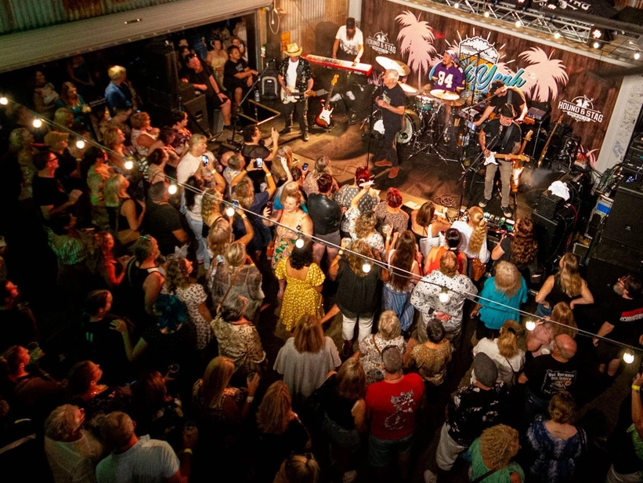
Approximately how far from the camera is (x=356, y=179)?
6.86 meters

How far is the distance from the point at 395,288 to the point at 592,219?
3778mm

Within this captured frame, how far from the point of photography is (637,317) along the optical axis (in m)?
4.68

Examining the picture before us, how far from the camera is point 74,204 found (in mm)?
5783

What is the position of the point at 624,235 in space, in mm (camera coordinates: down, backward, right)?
(-63, -5545, 3295)

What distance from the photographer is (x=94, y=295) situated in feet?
13.7

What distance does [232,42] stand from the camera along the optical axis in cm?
940

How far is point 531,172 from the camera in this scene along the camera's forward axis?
874 centimetres

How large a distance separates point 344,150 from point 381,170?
97cm

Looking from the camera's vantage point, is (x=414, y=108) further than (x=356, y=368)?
Yes

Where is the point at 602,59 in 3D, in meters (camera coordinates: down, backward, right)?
(-2.96, -8.23, 4.59)

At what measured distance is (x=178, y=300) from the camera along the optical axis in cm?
434

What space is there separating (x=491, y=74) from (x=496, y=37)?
696 mm

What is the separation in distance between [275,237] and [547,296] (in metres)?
2.97

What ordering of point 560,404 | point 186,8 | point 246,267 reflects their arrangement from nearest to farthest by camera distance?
point 560,404
point 246,267
point 186,8

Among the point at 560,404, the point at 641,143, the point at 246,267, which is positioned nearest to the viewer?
the point at 560,404

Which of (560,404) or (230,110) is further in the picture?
(230,110)

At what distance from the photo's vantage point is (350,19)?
10.4 metres

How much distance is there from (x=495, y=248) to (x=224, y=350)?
3120mm

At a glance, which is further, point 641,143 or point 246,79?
point 246,79

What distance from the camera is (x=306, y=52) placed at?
468 inches

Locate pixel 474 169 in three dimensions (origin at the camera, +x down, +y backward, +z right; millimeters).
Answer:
(-1114, -8005, 2373)

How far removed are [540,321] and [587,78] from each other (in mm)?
5626
